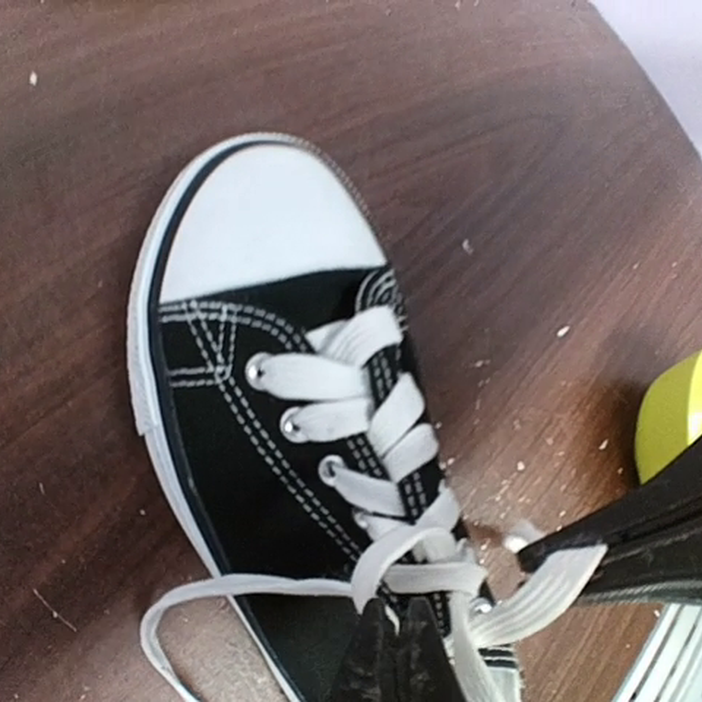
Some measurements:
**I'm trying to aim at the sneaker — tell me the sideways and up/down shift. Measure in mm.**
Left: 30 millimetres / up: 20 millimetres.

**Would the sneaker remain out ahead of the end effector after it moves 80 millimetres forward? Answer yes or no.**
No.

